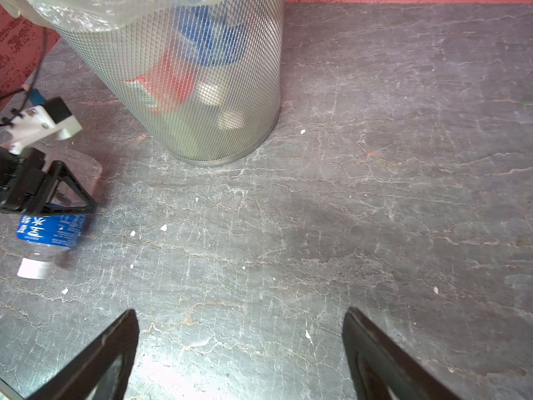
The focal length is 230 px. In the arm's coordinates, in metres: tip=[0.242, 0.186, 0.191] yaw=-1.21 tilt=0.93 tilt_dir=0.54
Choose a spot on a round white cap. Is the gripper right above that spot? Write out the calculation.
Round white cap: at (33, 270)
Going straight down, the gripper lands at: (271, 312)
Offset right in the picture ≈ -0.285 m
Offset up in the picture ≈ 0.046 m
Picture right, in the arm's axes = (cos(yaw), sin(yaw)) = (cos(-1.21), sin(-1.21)) = (0.353, -0.936)
Picture up, in the arm's axes = (-sin(yaw), cos(yaw)) = (0.936, 0.353)
Move = offset right × picture right + offset up × picture up = -0.285 × (0.353, -0.936) + 0.046 × (0.936, 0.353) = (-0.058, 0.283) m
Target = tip + move = (0.242, 0.186) + (-0.058, 0.283) = (0.184, 0.469) m
Distance to move = √((-0.058)² + 0.283²) = 0.289 m
Lined up (within 0.02 m)? 0.289 ≥ 0.02, so no
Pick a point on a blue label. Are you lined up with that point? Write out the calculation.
Blue label: at (58, 229)
Going straight down, the gripper lands at: (271, 312)
Offset right in the picture ≈ -0.271 m
Offset up in the picture ≈ 0.094 m
Picture right, in the arm's axes = (cos(yaw), sin(yaw)) = (cos(-1.21), sin(-1.21)) = (0.353, -0.936)
Picture up, in the arm's axes = (-sin(yaw), cos(yaw)) = (0.936, 0.353)
Move = offset right × picture right + offset up × picture up = -0.271 × (0.353, -0.936) + 0.094 × (0.936, 0.353) = (-0.008, 0.287) m
Target = tip + move = (0.242, 0.186) + (-0.008, 0.287) = (0.234, 0.473) m
Distance to move = √((-0.008)² + 0.287²) = 0.287 m
Lined up (within 0.02 m)? 0.287 ≥ 0.02, so no
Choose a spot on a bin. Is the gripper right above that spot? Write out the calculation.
Bin: at (186, 59)
Going straight down, the gripper lands at: (271, 312)
Offset right in the picture ≈ -0.042 m
Offset up in the picture ≈ 0.180 m
Picture right, in the arm's axes = (cos(yaw), sin(yaw)) = (cos(-1.21), sin(-1.21)) = (0.353, -0.936)
Picture up, in the arm's axes = (-sin(yaw), cos(yaw)) = (0.936, 0.353)
Move = offset right × picture right + offset up × picture up = -0.042 × (0.353, -0.936) + 0.180 × (0.936, 0.353) = (0.154, 0.103) m
Target = tip + move = (0.242, 0.186) + (0.154, 0.103) = (0.396, 0.289) m
Distance to move = √(0.154² + 0.103²) = 0.185 m
Lined up (within 0.02 m)? 0.185 ≥ 0.02, so no
